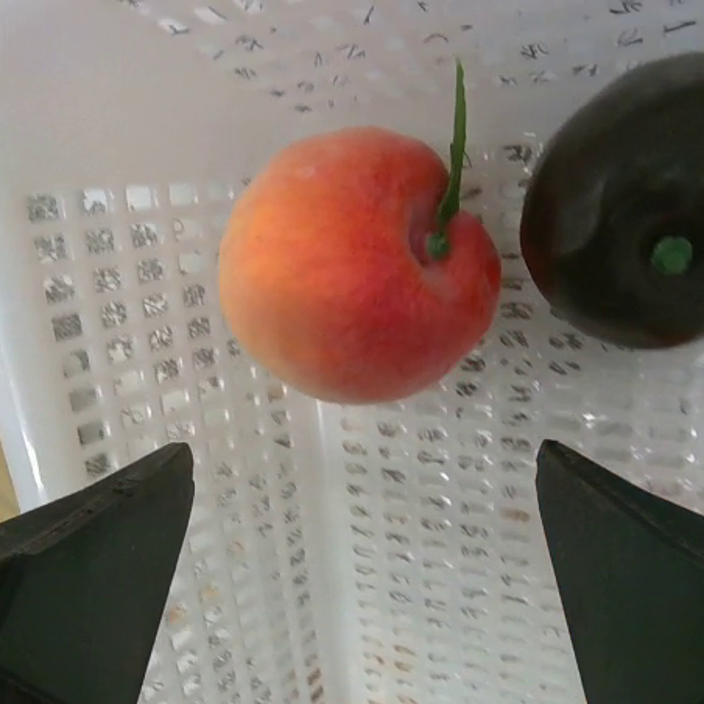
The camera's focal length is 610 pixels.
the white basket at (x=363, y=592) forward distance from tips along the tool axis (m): 0.02
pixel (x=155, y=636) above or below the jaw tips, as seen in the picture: below
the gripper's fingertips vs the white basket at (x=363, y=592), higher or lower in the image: higher
